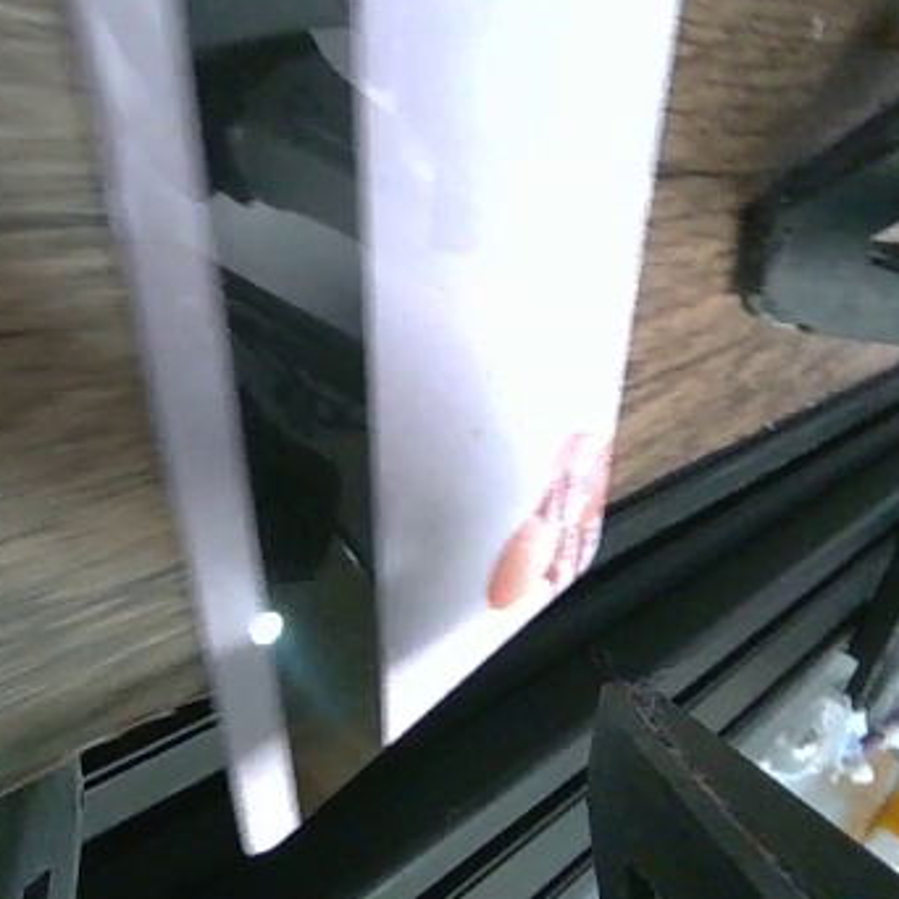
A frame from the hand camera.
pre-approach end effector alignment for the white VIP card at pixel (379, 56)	Right: 0.3 centimetres; up: 6.3 centimetres
